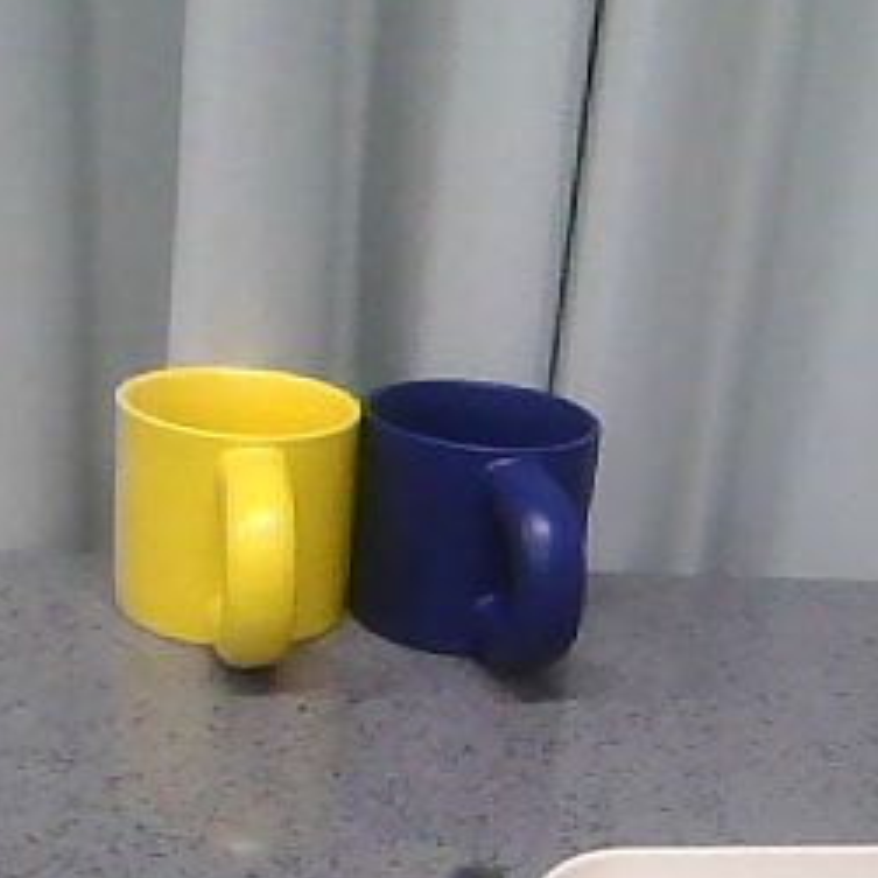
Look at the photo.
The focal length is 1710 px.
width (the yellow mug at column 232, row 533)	8.3 centimeters
